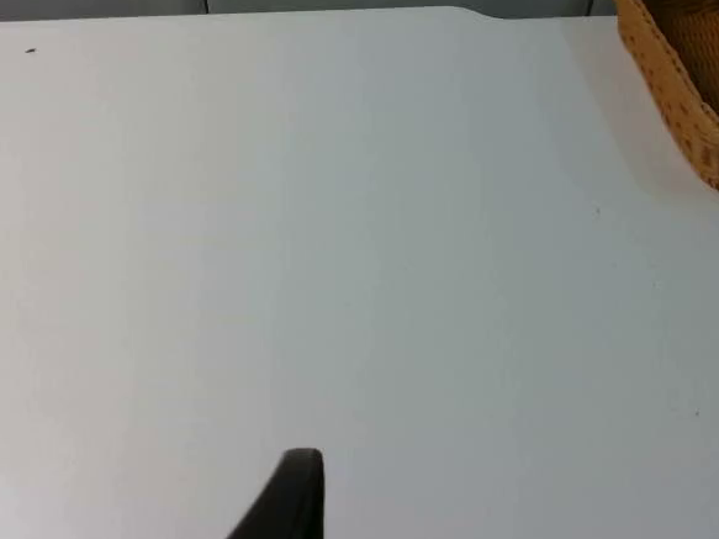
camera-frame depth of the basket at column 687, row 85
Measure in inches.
22.4 inches

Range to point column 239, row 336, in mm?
495 millimetres

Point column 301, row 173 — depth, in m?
0.604 metres

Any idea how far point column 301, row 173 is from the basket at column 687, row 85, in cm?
29.7 centimetres

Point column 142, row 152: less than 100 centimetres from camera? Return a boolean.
True

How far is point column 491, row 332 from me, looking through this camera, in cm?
49.7 centimetres

